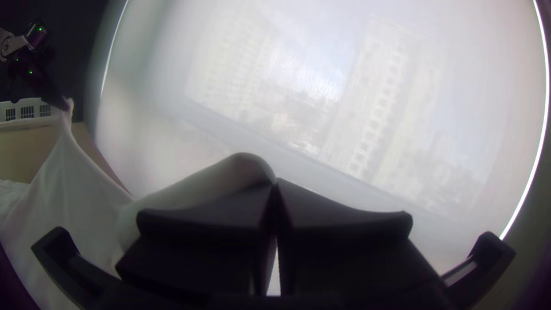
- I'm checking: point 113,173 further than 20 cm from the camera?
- yes
